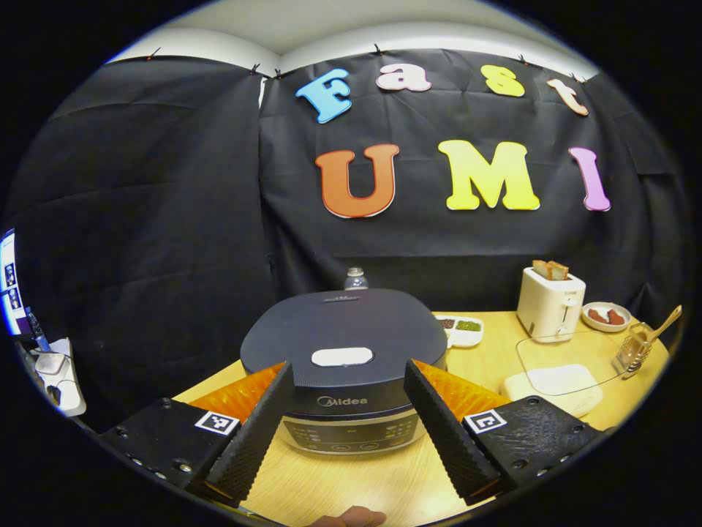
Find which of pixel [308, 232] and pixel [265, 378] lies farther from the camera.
pixel [308, 232]

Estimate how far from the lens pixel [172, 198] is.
626 mm

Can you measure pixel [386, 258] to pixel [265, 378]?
713 mm

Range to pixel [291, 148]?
900 mm

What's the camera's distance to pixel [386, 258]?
802 mm

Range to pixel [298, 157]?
895 mm

